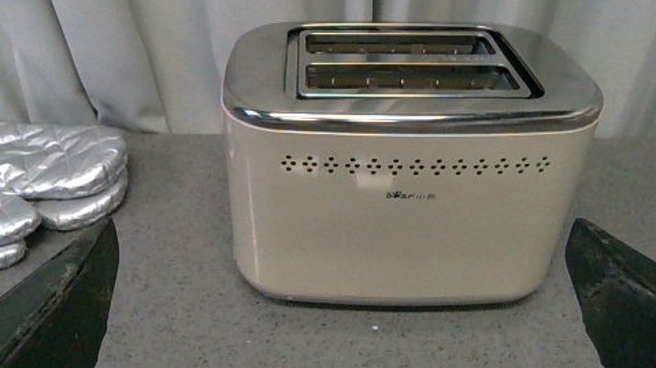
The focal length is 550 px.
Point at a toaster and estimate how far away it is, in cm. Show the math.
Position in the image: (410, 185)
Edges: (228, 163), (583, 166)
Size in the image = sqrt((583 - 228)^2 + (166 - 163)^2) = 355 px
True size ≈ 23.2 cm
Depth = focal length * true size / size in the image = 550 * 23.2 / 355 = 35.9 cm
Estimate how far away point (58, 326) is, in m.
0.077
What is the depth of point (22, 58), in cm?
58.0
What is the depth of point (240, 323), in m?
0.412
